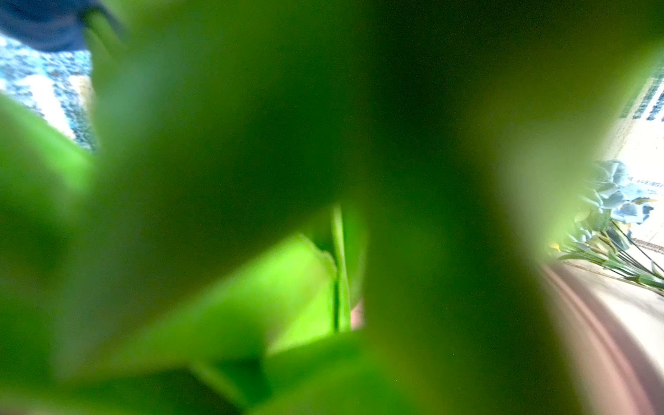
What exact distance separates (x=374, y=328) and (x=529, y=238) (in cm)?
3.5

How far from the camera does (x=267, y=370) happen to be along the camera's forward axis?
0.068 metres

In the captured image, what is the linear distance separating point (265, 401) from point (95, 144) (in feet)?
0.255

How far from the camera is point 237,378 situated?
0.066 meters

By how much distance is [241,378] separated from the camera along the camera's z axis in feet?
0.218

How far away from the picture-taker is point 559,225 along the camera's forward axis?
4.9 centimetres

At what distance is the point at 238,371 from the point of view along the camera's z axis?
69mm

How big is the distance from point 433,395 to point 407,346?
2.3 centimetres

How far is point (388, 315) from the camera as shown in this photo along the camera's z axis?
47mm

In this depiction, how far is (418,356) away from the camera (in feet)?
0.162

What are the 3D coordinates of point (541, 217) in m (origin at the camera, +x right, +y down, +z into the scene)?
(0.046, 0.003, 0.047)

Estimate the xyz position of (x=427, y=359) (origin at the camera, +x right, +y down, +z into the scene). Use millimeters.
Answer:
(22, 30, 47)

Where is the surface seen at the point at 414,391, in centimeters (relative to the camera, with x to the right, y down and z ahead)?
(2.6, 4.8, 6.2)

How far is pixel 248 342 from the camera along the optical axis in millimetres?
80

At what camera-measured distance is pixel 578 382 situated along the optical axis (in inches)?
1.65
